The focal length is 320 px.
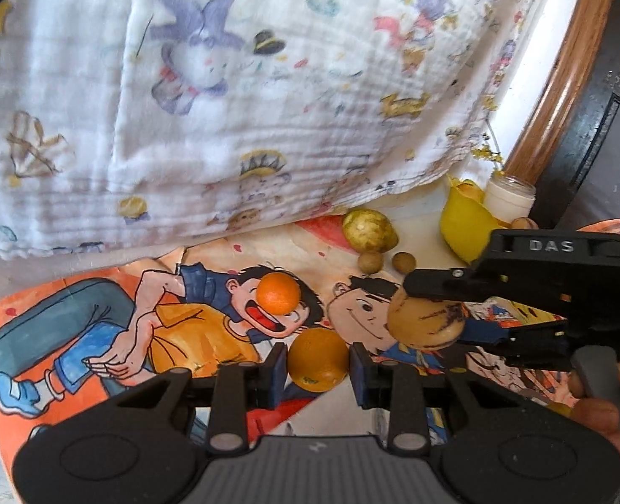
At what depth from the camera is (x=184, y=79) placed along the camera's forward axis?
0.119m

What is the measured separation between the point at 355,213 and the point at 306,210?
94 mm

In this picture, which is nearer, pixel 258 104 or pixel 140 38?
pixel 140 38

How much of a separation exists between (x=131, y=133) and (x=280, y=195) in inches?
4.64

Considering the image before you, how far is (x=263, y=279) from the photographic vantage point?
0.230m

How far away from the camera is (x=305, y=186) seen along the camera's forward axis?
0.229 metres

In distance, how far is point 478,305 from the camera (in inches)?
14.37

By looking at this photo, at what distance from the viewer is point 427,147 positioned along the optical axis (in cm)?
35.3

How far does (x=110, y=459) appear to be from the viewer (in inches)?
1.70

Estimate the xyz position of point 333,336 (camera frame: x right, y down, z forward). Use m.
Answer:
(0.011, 0.040, 0.145)

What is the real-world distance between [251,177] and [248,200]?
0.020m

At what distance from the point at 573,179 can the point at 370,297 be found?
0.718 metres

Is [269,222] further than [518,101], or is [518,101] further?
[518,101]

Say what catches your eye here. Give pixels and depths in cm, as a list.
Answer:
- worktop (417, 211): 51.8 cm

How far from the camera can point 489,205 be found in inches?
16.54

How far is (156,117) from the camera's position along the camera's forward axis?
12.2 cm

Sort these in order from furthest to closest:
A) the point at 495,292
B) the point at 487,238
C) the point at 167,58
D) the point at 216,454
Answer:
the point at 487,238
the point at 495,292
the point at 167,58
the point at 216,454

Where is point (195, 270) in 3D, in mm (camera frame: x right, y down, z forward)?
(-90, 13, 233)
